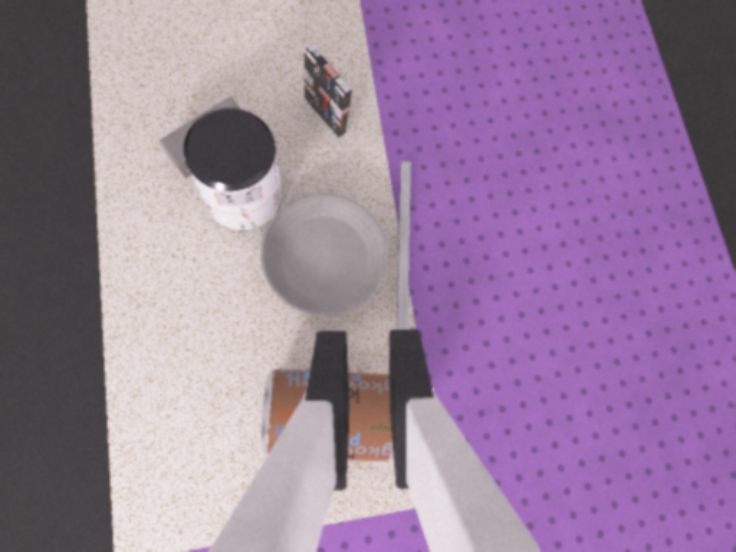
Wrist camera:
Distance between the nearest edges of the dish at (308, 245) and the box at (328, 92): 7 cm
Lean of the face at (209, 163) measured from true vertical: 90°
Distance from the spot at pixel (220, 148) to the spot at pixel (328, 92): 13 cm
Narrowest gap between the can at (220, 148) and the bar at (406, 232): 12 cm
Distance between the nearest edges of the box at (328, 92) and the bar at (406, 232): 7 cm
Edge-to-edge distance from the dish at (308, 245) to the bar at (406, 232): 2 cm
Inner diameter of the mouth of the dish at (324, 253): 12 cm
